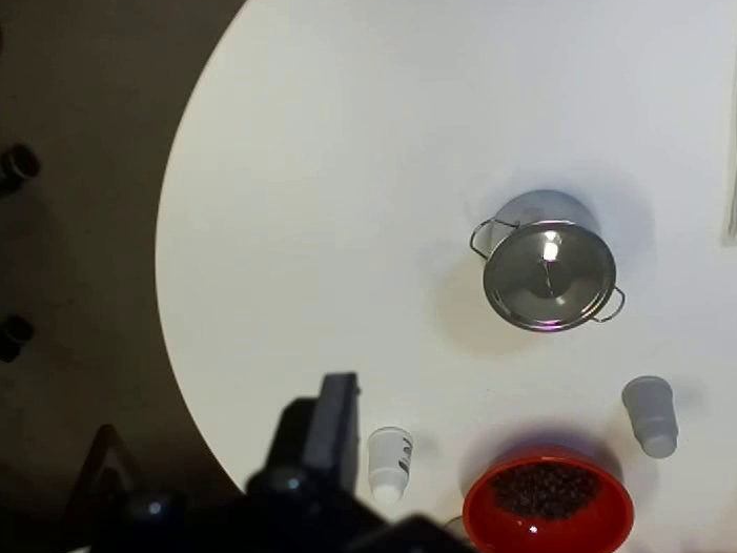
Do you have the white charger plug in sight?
no

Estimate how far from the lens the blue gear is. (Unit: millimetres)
not visible

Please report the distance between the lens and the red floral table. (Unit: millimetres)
not found

